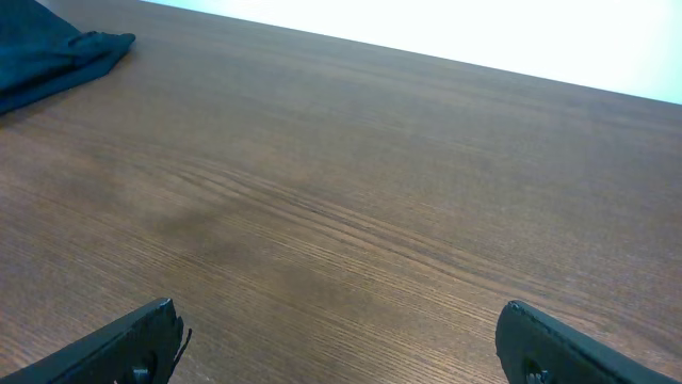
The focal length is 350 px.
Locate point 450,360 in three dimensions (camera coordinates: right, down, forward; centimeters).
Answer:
(7.3, 11.0, 22.4)

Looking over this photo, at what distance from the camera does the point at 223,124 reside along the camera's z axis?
0.41m

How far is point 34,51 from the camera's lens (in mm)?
424

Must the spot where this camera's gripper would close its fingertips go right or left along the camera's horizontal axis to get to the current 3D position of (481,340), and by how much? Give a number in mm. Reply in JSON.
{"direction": "right", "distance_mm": 98}

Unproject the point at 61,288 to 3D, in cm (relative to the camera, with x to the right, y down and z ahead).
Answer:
(-20.1, 7.1, 24.8)

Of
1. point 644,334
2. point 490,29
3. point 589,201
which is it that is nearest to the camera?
point 644,334

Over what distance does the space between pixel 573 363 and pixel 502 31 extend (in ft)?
1.86

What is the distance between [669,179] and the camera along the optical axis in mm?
369

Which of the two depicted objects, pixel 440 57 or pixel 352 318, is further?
pixel 440 57

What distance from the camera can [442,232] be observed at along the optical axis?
30.2 centimetres

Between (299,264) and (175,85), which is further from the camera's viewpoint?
(175,85)

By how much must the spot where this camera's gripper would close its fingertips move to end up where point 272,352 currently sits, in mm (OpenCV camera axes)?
(-42, 70, 128)

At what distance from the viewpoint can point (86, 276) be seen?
0.26m

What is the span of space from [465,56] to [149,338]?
0.60 metres

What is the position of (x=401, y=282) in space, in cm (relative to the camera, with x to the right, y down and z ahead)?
(4.8, 7.0, 26.5)

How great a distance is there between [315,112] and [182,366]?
31.1 cm

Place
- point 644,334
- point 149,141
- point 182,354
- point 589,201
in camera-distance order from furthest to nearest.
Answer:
point 149,141 > point 589,201 > point 644,334 > point 182,354

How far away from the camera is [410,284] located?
263 mm

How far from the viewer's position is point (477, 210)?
32.3 cm

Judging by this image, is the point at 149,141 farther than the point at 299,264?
Yes

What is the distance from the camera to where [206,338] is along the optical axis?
22.7 centimetres

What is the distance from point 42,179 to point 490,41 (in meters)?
0.60

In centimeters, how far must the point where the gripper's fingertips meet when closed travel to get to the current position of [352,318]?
15.7

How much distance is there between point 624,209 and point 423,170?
195 millimetres

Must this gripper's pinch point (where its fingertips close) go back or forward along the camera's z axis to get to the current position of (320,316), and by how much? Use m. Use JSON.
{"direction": "forward", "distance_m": 0.147}

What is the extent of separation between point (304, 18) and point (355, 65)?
6.62 inches

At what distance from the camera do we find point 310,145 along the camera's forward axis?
38.4cm
